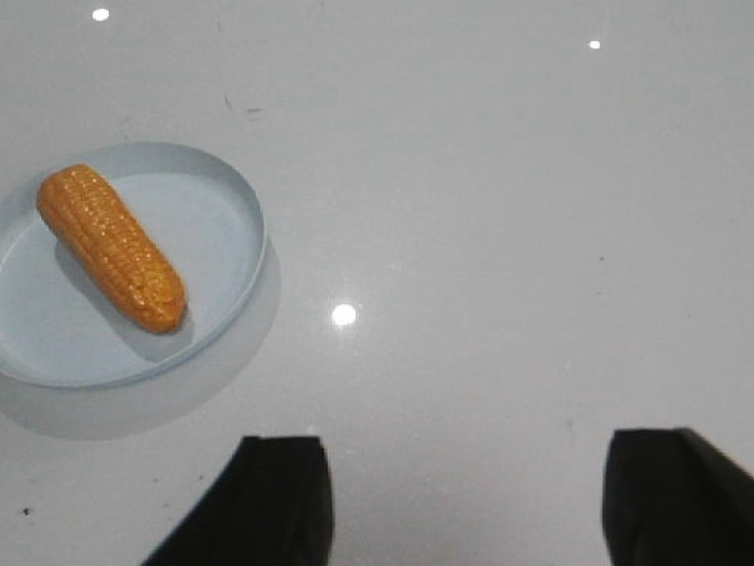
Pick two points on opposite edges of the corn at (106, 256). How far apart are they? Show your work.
Real size ~ 4.0 cm
Edge pixels: (87, 273), (141, 228)
Size in pixels = sqrt((141 - 87)**2 + (273 - 228)**2) = 70 px
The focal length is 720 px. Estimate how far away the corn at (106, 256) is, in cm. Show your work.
Distance = focal length * real size / size in pixels = 720 * 4.0 / 70 = 41.1 cm
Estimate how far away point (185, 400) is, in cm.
40.9
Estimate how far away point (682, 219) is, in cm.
47.8
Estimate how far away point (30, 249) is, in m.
0.469
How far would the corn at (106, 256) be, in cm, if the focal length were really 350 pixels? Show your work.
Distance = focal length * real size / size in pixels = 350 * 4.0 / 70 = 20.0 cm
